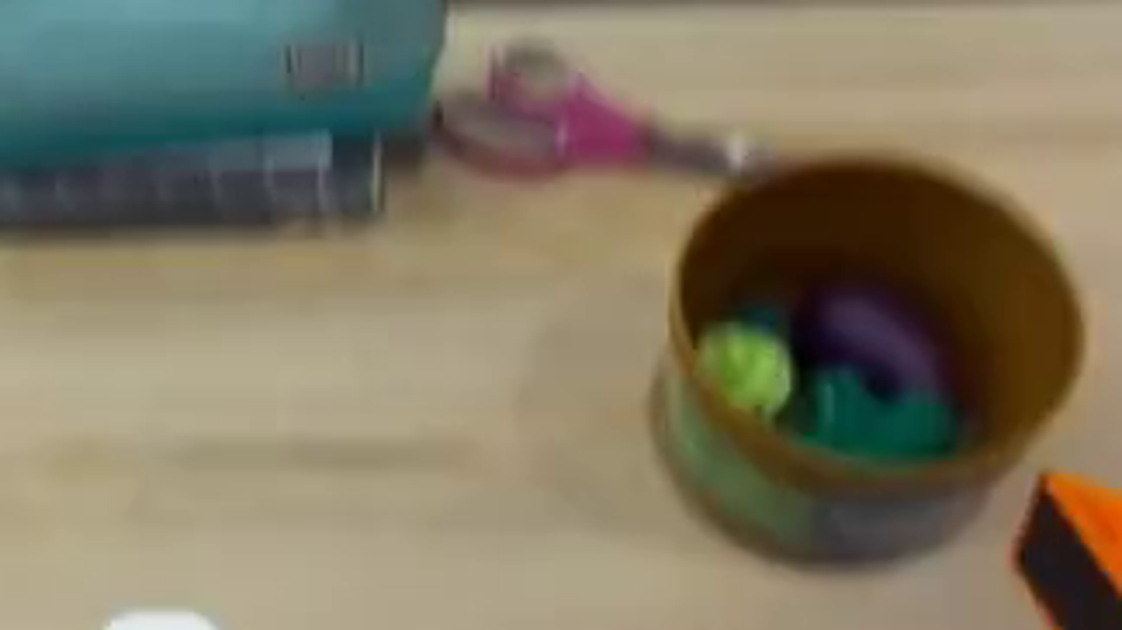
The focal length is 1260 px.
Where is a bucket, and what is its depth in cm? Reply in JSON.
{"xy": [884, 223], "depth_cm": 48.2}
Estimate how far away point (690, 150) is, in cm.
59.0
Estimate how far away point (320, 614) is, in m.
0.49
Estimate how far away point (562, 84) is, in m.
0.61
